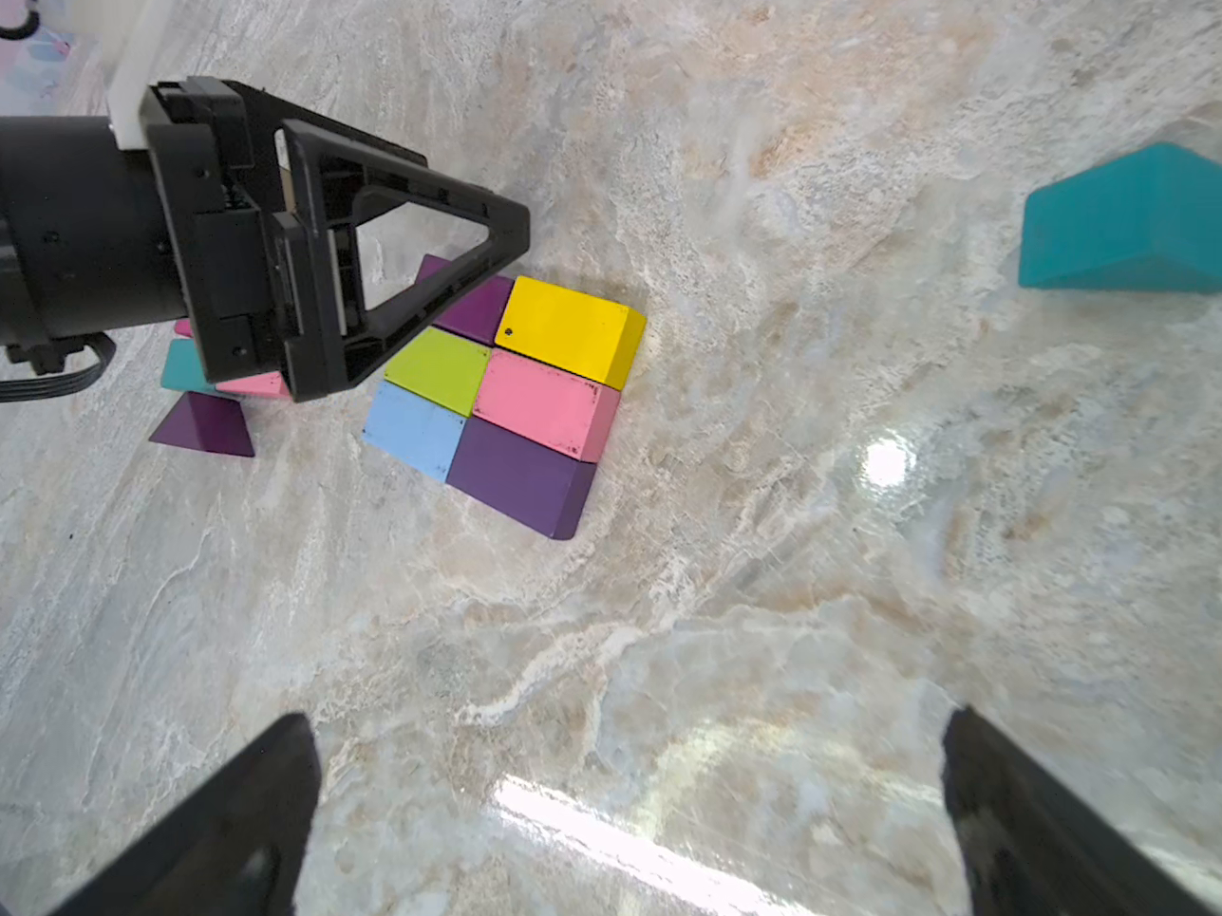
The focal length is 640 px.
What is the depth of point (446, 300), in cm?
20.4
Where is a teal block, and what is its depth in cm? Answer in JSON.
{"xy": [1157, 222], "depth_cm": 16.6}
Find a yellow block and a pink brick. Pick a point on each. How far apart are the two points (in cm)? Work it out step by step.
Yellow block: at (569, 328), depth ≈ 26.2 cm
Pink brick: at (556, 408), depth ≈ 25.6 cm
Offset in the image plane ≈ 3.1 cm
Depth offset = 26.2 − 25.6 = 0.6 cm
Straight-line distance = √(offset in the image plane² + depth offset²) = √(3.1² + 0.6²) = 3.2 cm
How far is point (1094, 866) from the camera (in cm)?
6.5
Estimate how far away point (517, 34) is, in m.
0.332
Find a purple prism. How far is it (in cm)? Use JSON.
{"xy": [524, 479], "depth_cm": 25.6}
